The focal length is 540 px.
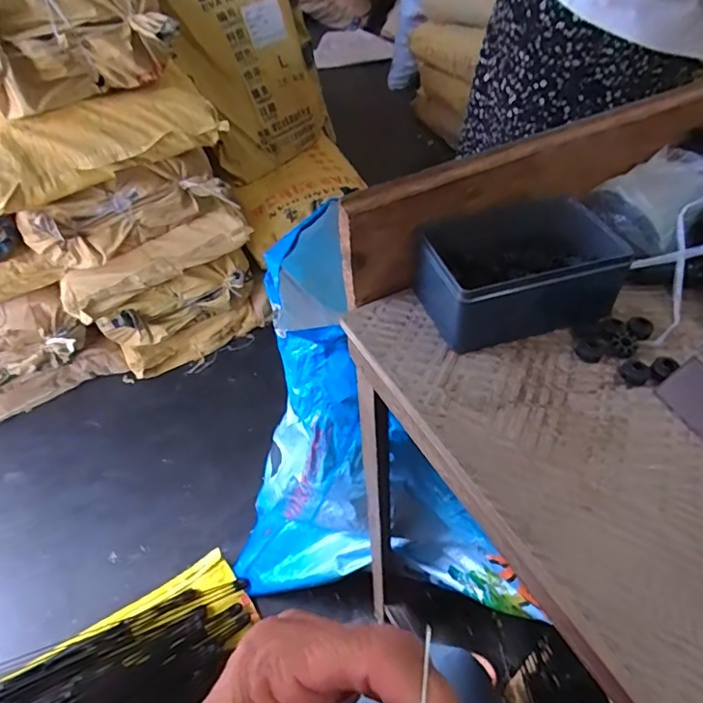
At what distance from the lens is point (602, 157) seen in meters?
0.50

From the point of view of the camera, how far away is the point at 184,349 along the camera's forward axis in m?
1.52

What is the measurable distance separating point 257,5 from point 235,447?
115.6 centimetres

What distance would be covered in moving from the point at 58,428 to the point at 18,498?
0.650 ft

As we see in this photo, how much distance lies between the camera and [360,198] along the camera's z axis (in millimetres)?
420

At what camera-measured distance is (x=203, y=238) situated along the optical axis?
1.32 m

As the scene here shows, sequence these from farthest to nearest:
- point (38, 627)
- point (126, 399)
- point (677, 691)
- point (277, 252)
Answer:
1. point (126, 399)
2. point (38, 627)
3. point (277, 252)
4. point (677, 691)

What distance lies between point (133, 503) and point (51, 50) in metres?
0.92

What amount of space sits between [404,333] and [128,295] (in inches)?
40.87

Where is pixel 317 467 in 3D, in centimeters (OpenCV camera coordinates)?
(-4.7, 16.0, 74.7)

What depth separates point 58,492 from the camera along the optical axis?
1.27 m

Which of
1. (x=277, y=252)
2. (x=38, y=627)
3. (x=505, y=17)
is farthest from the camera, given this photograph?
(x=38, y=627)

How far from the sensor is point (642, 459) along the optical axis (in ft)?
1.18

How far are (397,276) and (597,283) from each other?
16.4 cm

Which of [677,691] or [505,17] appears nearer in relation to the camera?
[677,691]

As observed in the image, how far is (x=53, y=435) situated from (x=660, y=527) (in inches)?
55.35

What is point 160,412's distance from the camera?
1.41 metres

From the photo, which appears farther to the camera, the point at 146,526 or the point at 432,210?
the point at 146,526

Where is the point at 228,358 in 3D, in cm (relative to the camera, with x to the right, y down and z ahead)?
(-35.3, 2.1, 155.5)

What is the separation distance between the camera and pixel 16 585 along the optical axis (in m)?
1.12

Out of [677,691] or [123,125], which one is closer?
[677,691]

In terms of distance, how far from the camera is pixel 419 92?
260.1cm

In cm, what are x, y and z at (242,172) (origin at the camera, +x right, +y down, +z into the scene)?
(-32.1, -52.9, 160.4)
